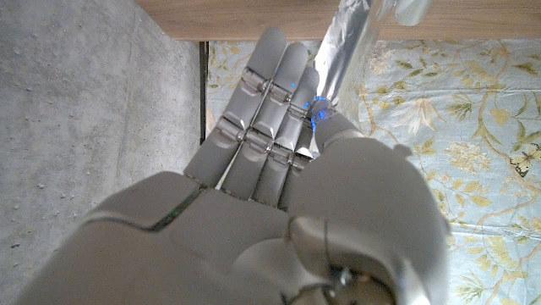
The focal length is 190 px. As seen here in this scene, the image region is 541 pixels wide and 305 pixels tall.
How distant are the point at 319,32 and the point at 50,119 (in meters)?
0.68

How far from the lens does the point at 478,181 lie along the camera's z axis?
0.47 m

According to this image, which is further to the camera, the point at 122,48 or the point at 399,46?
the point at 399,46

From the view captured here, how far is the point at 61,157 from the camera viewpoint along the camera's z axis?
0.38m

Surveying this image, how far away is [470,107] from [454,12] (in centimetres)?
22.6

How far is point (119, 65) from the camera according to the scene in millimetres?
491

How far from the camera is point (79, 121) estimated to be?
407 mm

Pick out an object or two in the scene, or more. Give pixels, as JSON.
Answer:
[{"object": "foil strip", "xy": [338, 59]}]

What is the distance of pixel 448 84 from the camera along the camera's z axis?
20.50 inches

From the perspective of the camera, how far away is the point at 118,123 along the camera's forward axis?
498mm

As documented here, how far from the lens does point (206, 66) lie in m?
0.70

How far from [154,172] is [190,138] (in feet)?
0.75

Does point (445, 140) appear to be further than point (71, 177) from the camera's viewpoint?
Yes

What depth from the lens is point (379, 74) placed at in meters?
0.57

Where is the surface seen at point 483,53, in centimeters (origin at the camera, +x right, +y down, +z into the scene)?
(58.8, -27.2, 52.7)

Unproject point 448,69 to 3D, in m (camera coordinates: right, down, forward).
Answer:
(0.492, -0.234, 0.530)

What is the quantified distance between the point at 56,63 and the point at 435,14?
86.7 cm

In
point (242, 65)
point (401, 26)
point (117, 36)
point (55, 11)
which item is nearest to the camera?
point (55, 11)
